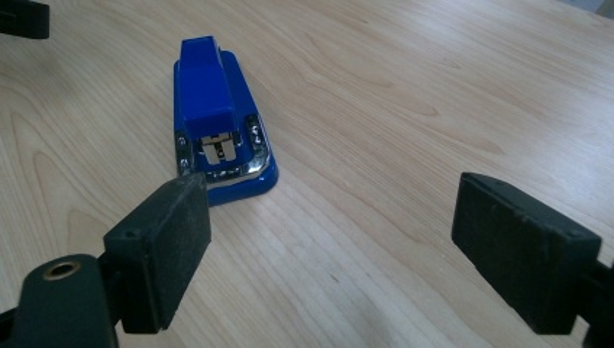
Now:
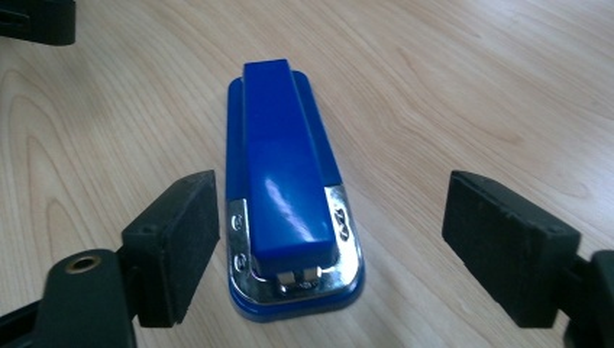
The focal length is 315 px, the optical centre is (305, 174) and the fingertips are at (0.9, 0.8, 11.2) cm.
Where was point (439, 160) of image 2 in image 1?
[333, 101]
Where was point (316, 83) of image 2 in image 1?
[242, 60]
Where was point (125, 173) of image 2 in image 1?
[95, 130]
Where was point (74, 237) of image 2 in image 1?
[57, 173]
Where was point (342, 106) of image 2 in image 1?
[262, 74]
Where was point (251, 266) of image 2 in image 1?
[192, 164]
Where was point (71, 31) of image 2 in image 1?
[47, 28]
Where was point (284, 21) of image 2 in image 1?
[218, 21]
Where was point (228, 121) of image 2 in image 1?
[174, 89]
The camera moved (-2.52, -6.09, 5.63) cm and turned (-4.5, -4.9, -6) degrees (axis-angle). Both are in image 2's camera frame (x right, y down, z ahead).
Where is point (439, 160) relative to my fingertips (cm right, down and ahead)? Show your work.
Same point in image 1: (333, 101)
Lens distortion: small
With the camera's turn undone = (333, 101) rotated by (4.5, 4.9, 6) degrees = (370, 78)
Shift in y = 78 - 160 = -82 px
Pixels from centre = 78 - 174 = -96 px
Depth = (focal length * move down - pixels from centre * move ahead) / shift = (315 * (-6.09) - (-96) * 5.63) / (-82) = (-1918.35 - (-540.48)) / (-82) = -1377.87 / (-82) = 16.8 cm
Right of the camera = (x - centre x) * depth / focal length = (439 - 305) * 16.8 / 315 = 7.1 cm
Down from the camera = (y - centre y) * depth / focal length = (160 - 174) * 16.8 / 315 = -0.7 cm
Offset = (right, down, depth) - fingertips = (7.1, -0.7, 16.8) - (0.9, 0.8, 11.2) = (6.2, -1.5, 5.6) cm
Is that point where the fingertips would close? no
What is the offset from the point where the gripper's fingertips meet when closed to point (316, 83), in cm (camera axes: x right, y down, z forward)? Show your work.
Same point in image 1: (242, 60)
Lens distortion: small
With the camera's turn undone = (242, 60) rotated by (4.5, 4.9, 6) degrees = (282, 28)
Shift in y = 28 - 83 = -55 px
Pixels from centre = 28 - 174 = -146 px
Depth = (focal length * move down - pixels from centre * move ahead) / shift = (315 * (-6.09) - (-146) * 5.63) / (-55) = (-1918.35 - (-821.98)) / (-55) = -1096.37 / (-55) = 19.9 cm
Right of the camera = (x - centre x) * depth / focal length = (316 - 305) * 19.9 / 315 = 0.7 cm
Down from the camera = (y - centre y) * depth / focal length = (83 - 174) * 19.9 / 315 = -5.7 cm
Offset = (right, down, depth) - fingertips = (0.7, -5.7, 19.9) - (0.9, 0.8, 11.2) = (-0.2, -6.5, 8.7) cm
Is that point where the fingertips would close? no
